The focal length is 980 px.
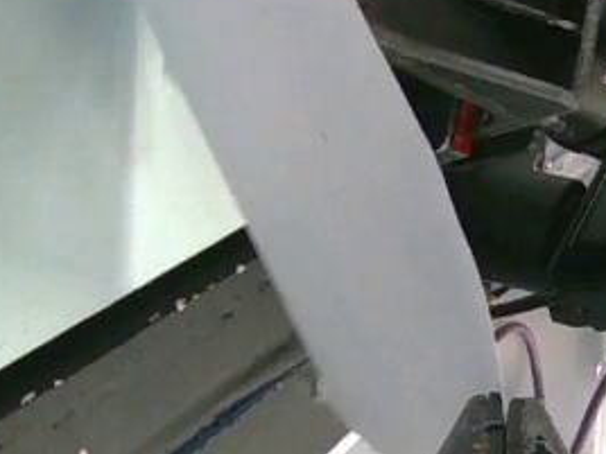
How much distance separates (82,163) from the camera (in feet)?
1.049

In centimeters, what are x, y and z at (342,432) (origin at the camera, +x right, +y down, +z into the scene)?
(2.0, 9.8, 46.7)

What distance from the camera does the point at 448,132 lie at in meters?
0.348

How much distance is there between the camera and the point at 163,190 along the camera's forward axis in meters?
0.350

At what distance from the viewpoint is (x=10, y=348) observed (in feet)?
1.024

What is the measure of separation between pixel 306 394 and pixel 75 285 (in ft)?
0.463

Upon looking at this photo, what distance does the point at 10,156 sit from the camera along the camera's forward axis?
0.981 feet

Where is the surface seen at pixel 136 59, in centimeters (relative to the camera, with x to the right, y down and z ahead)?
(-5.0, -5.2, 32.9)

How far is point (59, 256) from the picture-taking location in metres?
0.321

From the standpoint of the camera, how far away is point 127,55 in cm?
32.5

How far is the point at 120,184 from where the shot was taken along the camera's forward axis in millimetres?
335

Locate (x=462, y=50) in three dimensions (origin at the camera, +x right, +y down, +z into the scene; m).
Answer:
(0.045, -0.049, 0.272)

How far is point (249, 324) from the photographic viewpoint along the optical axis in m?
0.398
